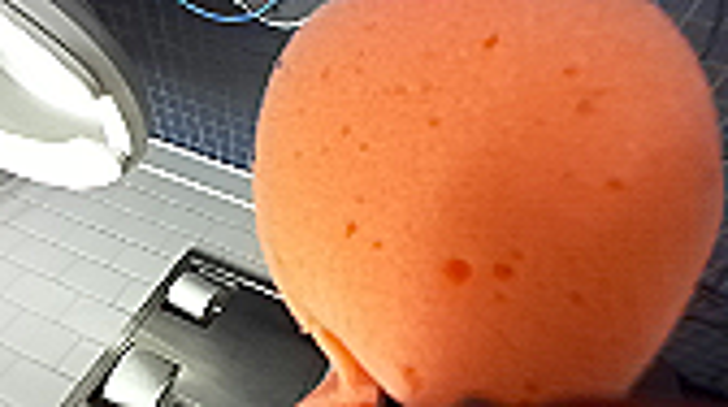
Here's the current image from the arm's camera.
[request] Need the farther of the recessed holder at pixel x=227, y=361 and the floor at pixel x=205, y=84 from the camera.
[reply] The floor.
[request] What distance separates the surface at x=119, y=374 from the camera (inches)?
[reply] 31.2 in.
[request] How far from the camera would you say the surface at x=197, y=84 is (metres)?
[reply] 1.016 m.
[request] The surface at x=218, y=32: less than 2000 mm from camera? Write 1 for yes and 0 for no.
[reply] 1
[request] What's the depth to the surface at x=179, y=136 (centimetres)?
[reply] 121.8 cm.
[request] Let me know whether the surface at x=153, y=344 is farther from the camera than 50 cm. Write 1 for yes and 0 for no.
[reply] 1
